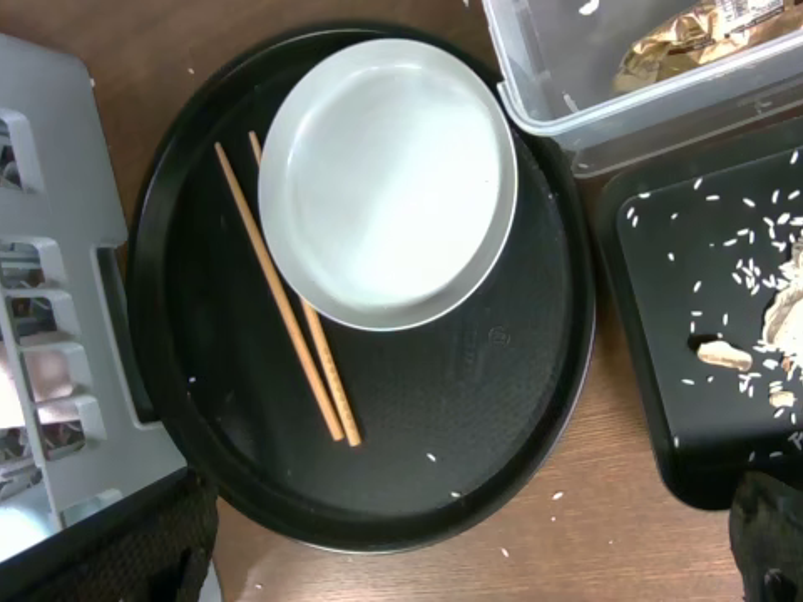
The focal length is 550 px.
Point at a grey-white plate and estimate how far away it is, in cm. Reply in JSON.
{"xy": [388, 181], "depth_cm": 37.0}
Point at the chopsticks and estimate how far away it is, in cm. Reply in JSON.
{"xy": [291, 310], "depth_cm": 40.0}
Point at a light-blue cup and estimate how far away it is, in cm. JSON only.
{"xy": [7, 529], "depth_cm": 35.7}
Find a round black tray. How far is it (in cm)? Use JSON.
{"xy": [475, 437], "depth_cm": 36.2}
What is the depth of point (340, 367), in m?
0.392
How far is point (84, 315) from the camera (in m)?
0.399
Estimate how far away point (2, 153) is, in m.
0.382
